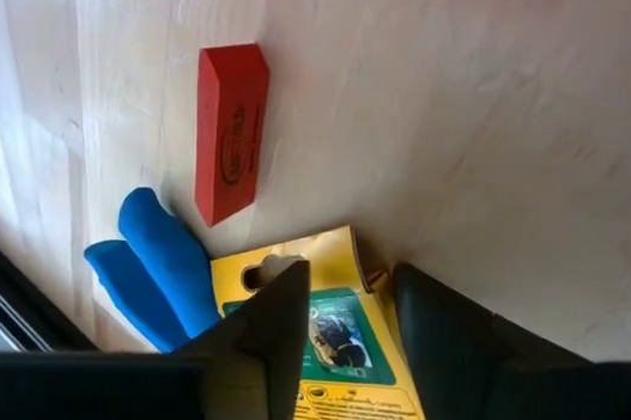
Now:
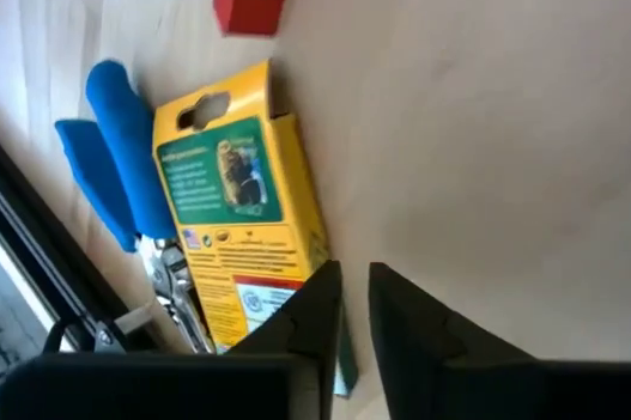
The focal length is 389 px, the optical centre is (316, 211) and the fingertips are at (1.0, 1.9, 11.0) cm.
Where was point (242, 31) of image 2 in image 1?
[224, 216]
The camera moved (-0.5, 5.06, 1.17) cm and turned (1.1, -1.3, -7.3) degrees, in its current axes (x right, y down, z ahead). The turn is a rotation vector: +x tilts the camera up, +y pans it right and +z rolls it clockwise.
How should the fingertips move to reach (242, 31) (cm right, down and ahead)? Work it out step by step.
Match in image 1: (224, 216)
Lens distortion: small
Corrected for the turn = (224, 216) rotated by (-1.1, 1.3, 7.3) degrees = (233, 212)
Parallax in y = 212 - 31 = 181 px
Pixels from centre = 212 - 211 = 1 px
Depth = (focal length · move down - pixels from centre · move ahead) / parallax = (389 · 5.06 - 1 · 1.17) / 181 = (1968.34 - 1.17) / 181 = 1967.17 / 181 = 10.9 cm
Right of the camera = (x - centre x) · depth / focal length = (242 - 316) · 10.9 / 389 = -2.1 cm
Down from the camera = (y - centre y) · depth / focal length = (31 - 211) · 10.9 / 389 = -5.0 cm
From the fingertips = (right, down, depth) - fingertips = (-2.1, -5.0, 10.9) - (1.0, 1.9, 11.0) = (-3.1, -6.9, -0.1) cm
Between the fingers? no
